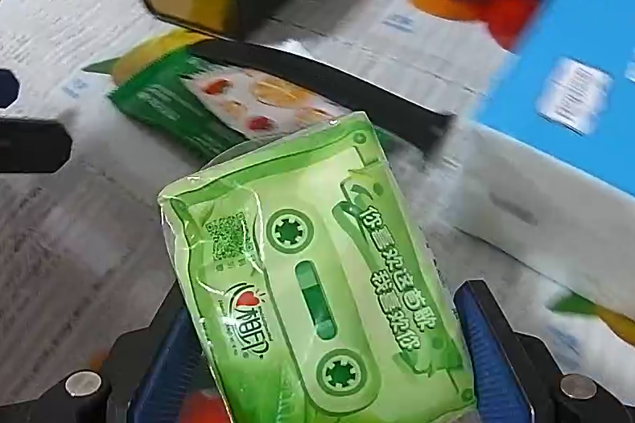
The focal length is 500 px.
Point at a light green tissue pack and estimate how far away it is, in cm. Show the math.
Position in the image: (322, 306)
Edges: (202, 345), (432, 260)
Size in the image = sqrt((432 - 202)^2 + (345 - 260)^2) = 245 px
Physical size: about 5.2 cm
Distance from the camera = focal length * physical size / size in the image = 500 * 5.2 / 245 = 10.6 cm
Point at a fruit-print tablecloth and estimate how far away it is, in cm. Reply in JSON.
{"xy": [16, 282], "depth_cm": 16.8}
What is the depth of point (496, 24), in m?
0.240
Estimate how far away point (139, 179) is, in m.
0.195
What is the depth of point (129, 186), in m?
0.194
